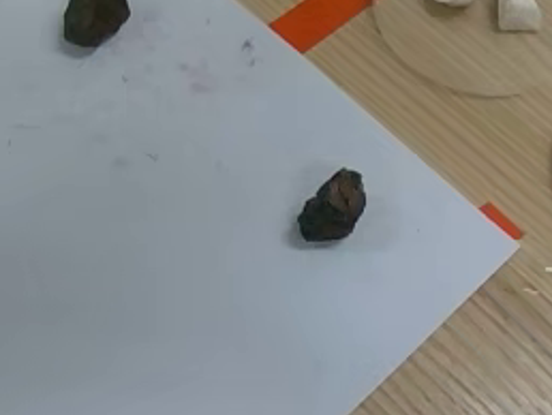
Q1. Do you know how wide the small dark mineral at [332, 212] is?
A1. 0.019 m

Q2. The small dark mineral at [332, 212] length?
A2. 0.029 m

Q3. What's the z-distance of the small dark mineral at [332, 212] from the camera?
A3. 0.305 m

